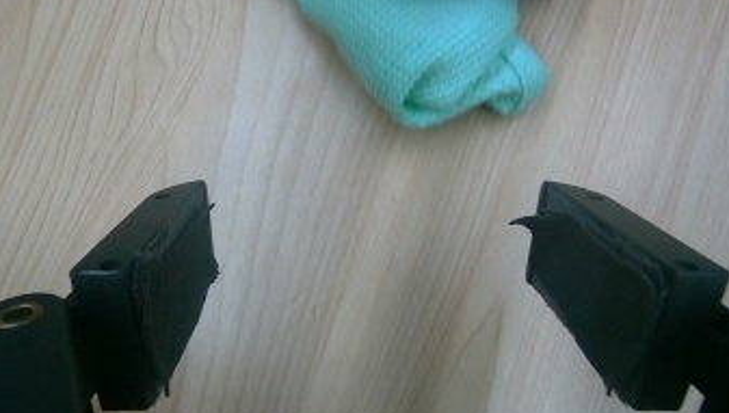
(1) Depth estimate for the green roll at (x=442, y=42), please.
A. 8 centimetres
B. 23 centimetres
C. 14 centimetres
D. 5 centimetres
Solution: C
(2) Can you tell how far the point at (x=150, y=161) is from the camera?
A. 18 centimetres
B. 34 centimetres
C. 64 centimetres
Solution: A
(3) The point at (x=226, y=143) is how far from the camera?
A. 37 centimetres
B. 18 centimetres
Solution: B
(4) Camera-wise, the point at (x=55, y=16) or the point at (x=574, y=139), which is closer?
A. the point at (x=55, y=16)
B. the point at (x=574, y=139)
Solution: B
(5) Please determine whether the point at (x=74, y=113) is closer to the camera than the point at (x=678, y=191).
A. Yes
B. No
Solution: B
